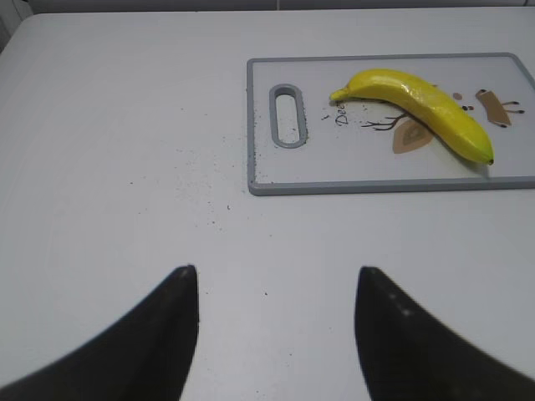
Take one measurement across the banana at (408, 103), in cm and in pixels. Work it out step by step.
Actual size ≈ 16.2 cm
Edge pixels: (350, 79), (489, 138)
Size in the image = √((489 - 350)² + (138 - 79)²) = 151 px
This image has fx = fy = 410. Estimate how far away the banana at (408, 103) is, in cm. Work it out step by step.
Distance = focal length · actual size / size in the image = 410 · 16.2 / 151 = 44.0 cm
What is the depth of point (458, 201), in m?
0.403
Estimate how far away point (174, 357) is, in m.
0.095
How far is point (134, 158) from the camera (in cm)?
45.5
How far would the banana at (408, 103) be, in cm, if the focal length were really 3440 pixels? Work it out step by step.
Distance = focal length · actual size / size in the image = 3440 · 16.2 / 151 = 369.1 cm
